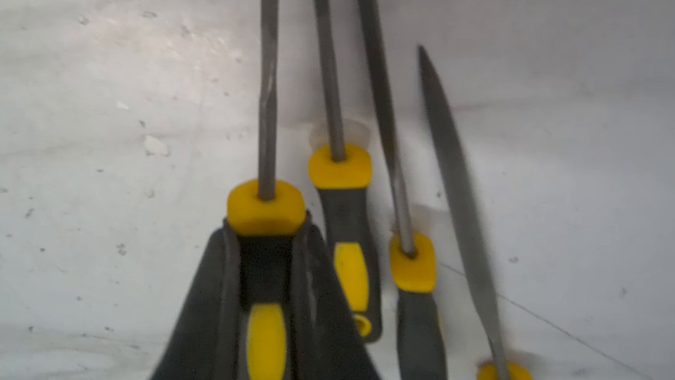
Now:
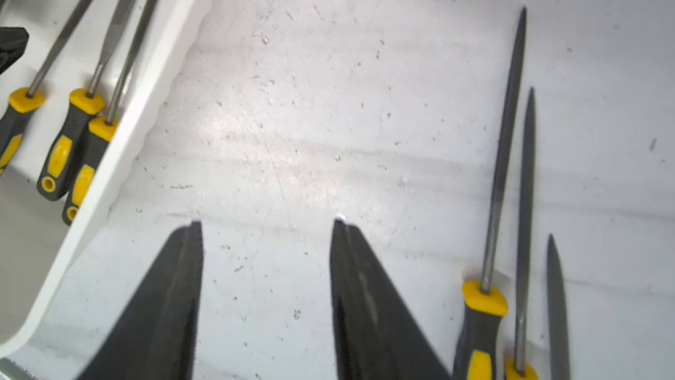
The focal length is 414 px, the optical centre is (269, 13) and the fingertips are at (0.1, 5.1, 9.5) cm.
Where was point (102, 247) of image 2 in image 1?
out of view
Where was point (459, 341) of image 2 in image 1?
[324, 232]
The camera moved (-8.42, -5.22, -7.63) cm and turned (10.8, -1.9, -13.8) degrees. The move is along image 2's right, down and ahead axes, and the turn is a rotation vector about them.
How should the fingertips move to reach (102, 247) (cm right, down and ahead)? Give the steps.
Match in image 1: out of view, so can't triangulate
Depth ≈ 23.6 cm
Right of the camera ≈ -9.5 cm
Down from the camera ≈ 12.4 cm
From the fingertips = (right, down, depth) - fingertips = (-9.5, 12.4, 23.6) - (0.1, 5.1, 9.5) = (-9.6, 7.3, 14.1) cm
Is that point where the fingertips would close? no
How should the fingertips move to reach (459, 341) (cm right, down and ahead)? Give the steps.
Match in image 1: (324, 232)
Lens distortion: small
Without the rotation = (324, 232) rotated by (-10.8, 1.9, 13.8) degrees = (275, 355)
Parallax in x = 275 - 459 = -184 px
Pixels from centre = 275 - 269 = 6 px
Depth = (focal length · move right - pixels from centre · move ahead) / parallax = (414 · (-8.42) - 6 · (-7.63)) / (-184) = (-3485.88 - (-45.78)) / (-184) = -3440.1 / (-184) = 18.7 cm
Right of the camera ≈ 8.6 cm
Down from the camera ≈ 13.9 cm
From the fingertips = (right, down, depth) - fingertips = (8.6, 13.9, 18.7) - (0.1, 5.1, 9.5) = (8.5, 8.8, 9.2) cm
Is that point where the fingertips would close? no
